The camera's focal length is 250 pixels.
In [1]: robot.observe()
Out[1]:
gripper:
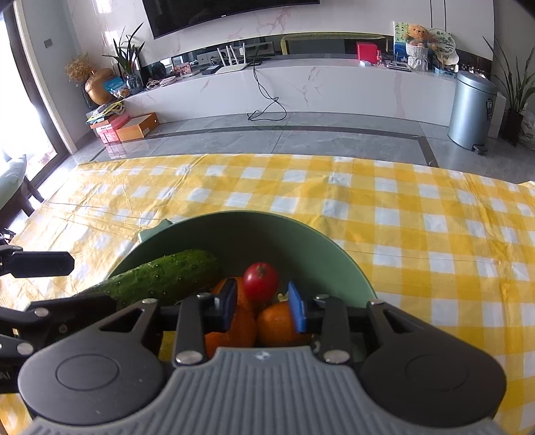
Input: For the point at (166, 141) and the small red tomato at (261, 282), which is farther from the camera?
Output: The point at (166, 141)
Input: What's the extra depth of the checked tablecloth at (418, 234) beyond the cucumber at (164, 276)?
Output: 7 cm
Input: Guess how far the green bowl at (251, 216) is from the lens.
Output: 18 cm
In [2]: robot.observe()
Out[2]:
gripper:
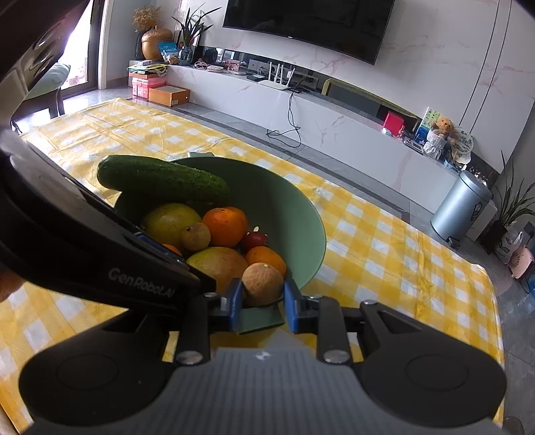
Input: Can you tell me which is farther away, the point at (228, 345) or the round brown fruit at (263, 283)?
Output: The point at (228, 345)
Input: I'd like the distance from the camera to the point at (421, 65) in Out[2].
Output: 113 cm
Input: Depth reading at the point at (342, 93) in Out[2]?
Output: 153 cm
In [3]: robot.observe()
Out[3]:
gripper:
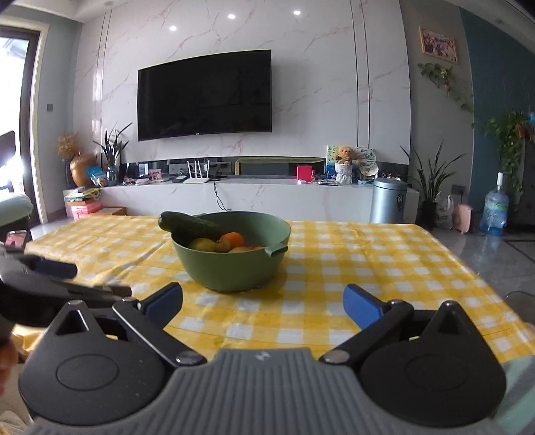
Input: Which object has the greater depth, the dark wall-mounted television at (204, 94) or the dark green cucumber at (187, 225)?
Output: The dark wall-mounted television
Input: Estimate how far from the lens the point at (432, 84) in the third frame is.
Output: 159 cm
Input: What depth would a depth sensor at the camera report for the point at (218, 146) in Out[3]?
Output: 200 cm
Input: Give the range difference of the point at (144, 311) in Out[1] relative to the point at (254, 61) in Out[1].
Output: -131 cm
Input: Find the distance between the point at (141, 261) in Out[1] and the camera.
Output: 18 cm
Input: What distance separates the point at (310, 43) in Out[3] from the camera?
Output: 163 cm
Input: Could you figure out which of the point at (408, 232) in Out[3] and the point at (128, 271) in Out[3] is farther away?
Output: The point at (408, 232) in Out[3]
